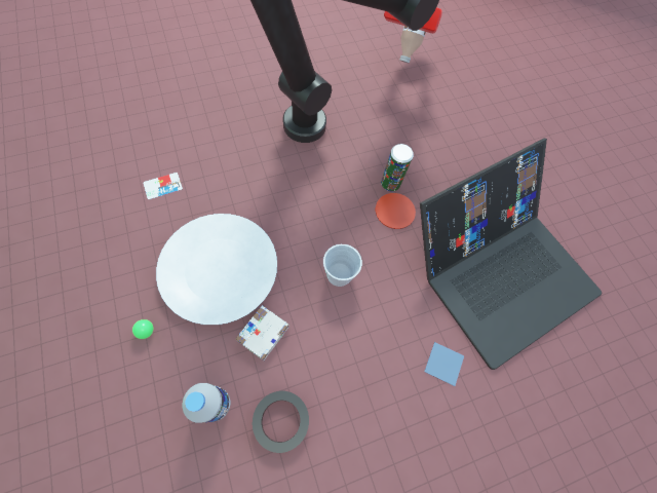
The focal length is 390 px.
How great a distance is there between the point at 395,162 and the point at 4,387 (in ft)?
3.10

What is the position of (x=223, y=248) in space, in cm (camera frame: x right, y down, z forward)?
(-25.0, 0.4, 92.3)

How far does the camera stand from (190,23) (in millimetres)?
1226

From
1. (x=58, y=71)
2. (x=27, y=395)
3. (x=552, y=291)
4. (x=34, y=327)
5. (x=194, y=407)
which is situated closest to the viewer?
(x=194, y=407)

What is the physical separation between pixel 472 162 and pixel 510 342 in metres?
0.49

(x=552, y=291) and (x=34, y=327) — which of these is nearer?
(x=34, y=327)

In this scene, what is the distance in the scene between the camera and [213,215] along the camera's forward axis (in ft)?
3.06

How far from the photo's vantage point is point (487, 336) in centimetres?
86.9

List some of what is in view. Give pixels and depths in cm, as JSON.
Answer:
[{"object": "box", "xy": [263, 333], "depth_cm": 82.6}, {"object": "coaster", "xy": [395, 211], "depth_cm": 99.3}, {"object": "laptop", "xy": [501, 258], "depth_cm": 94.9}]

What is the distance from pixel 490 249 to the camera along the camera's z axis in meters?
0.96

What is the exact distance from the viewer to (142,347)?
0.82m

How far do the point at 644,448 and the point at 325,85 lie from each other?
1.05 metres

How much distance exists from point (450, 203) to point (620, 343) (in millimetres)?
524

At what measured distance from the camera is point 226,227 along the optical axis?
3.070 ft

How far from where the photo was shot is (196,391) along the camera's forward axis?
674mm

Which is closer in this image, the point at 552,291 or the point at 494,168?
the point at 494,168

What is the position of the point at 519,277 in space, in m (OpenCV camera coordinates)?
(0.458, 0.075, 0.930)

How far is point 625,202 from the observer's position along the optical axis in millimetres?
1053
